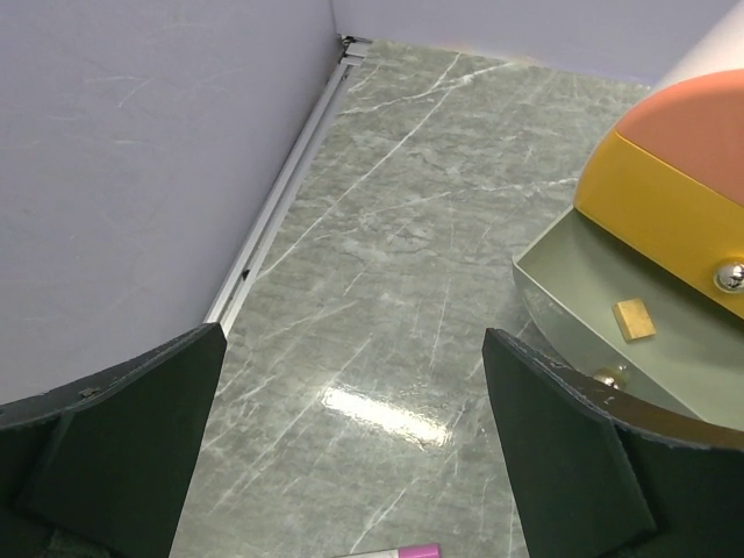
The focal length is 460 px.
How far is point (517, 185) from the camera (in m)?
0.480
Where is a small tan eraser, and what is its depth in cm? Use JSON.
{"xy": [631, 314], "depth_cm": 37.7}
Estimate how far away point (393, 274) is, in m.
0.448
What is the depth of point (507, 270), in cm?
44.0
